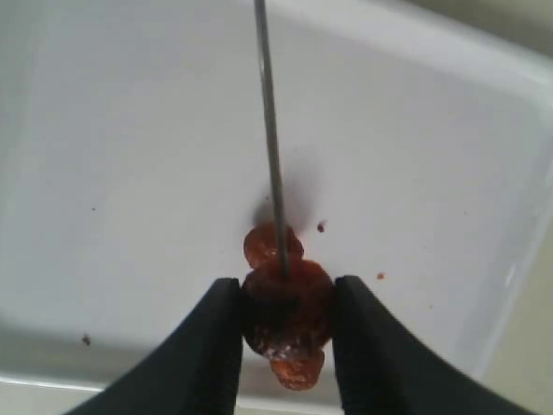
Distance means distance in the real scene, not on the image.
**Question:** Checking: how far is the spot at pixel <183, 357> from the spot at pixel <186, 120>?
**Answer:** 0.123m

**Question:** what depth is the spot at pixel <491, 138> at
**Answer:** Roughly 0.218m.

**Question:** From this vantage point, how far off is the spot at pixel <234, 79>?
**Answer:** I'd say 0.185m.

**Question:** Work out how far the spot at pixel <186, 120> is from the camera's viewpoint.
**Answer:** The camera is 0.186m from the spot at pixel <186, 120>.

**Question:** Is the spot at pixel <183, 357> farther from the camera than the spot at pixel <8, 134>, or is it the other way around?
**Answer:** The farther one is the spot at pixel <8, 134>.

**Question:** Depth of the spot at pixel <445, 119> from the viewer?
**Answer:** 0.210m, roughly.

